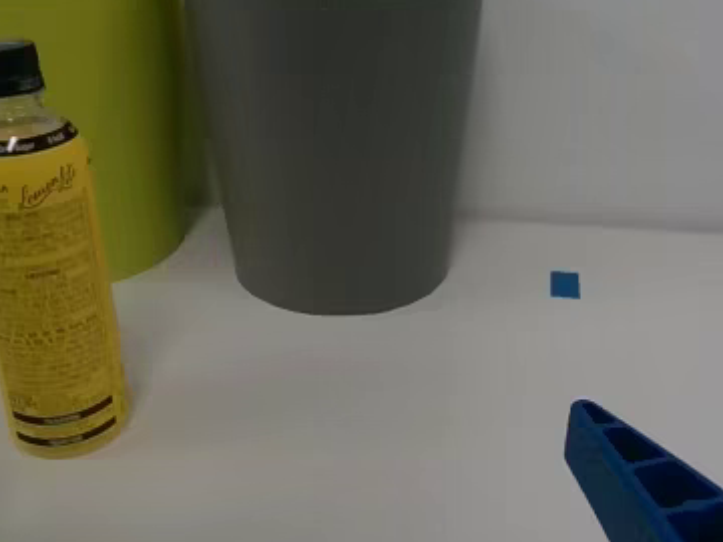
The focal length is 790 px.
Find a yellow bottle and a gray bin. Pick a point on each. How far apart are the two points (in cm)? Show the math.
Yellow bottle: at (25, 191), depth ≈ 34.6 cm
Gray bin: at (336, 107), depth ≈ 45.2 cm
Offset across the image ≈ 15.3 cm
Depth offset = 45.2 - 34.6 = 10.6 cm
Distance = √(offset across the image² + depth offset²) = √(15.3² + 10.6²) = 18.6 cm
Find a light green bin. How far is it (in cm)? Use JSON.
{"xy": [109, 39], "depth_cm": 50.5}
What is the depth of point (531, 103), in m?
0.61
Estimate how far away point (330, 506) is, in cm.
36.0
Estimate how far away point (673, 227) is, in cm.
61.1
